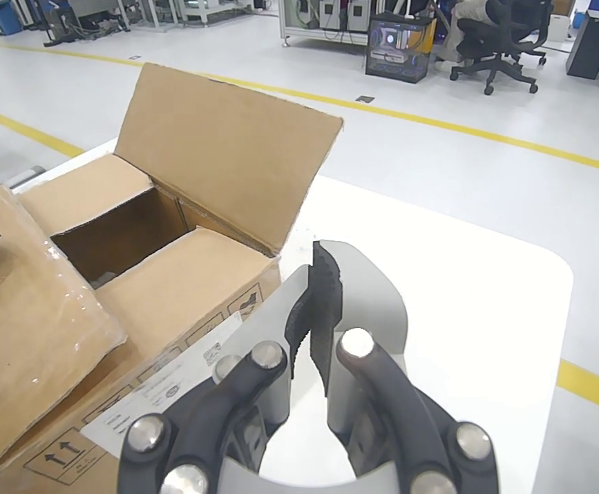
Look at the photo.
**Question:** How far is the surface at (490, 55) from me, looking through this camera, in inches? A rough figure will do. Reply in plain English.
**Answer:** Relative to the camera, the surface at (490, 55) sits at a depth of 97 inches.

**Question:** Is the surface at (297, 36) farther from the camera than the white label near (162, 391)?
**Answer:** Yes

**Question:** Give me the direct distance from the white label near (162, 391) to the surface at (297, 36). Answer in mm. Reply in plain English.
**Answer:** The distance from the white label near (162, 391) to the surface at (297, 36) is 3815 millimeters.

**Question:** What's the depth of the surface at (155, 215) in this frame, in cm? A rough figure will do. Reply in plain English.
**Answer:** The surface at (155, 215) sits 44 centimeters from the camera.

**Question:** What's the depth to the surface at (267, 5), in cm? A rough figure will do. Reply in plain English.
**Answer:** In this image, the depth of the surface at (267, 5) is roughly 493 centimeters.

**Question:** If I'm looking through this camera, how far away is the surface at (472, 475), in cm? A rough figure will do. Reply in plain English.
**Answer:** From where the picture was taken, the surface at (472, 475) is about 6 centimeters away.

